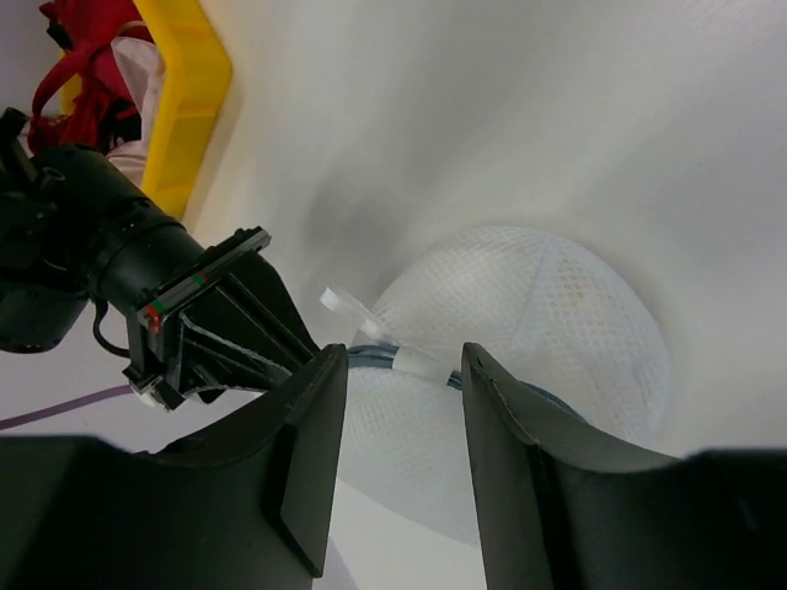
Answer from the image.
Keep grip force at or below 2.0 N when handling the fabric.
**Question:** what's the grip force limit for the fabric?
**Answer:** The grip force limit is 2.0 N.

**Question:** How much do the fingers need to go left or right to get in line with the white pull tag @ (348, 306) (metres)? Round it. Positive means left.
**Answer:** 0.02

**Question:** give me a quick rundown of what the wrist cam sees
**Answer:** A white rounded fabric item with a mesh-like weave and a dark blue-grey strip lies on a pale surface, just beyond the gripper's black fingers. Another black robot arm or gripper reaches in from the left toward the strip. A yellow container holding red, white and dark cloth sits at the top left.

**Question:** how far do I still have to push forward to be even with the white pull tag @ (348, 306)
[metres] Round it.
**Answer:** 0.05

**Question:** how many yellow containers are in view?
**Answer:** There is one yellow container, partly in view.

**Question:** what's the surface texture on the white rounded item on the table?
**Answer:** Fine mesh-like weave

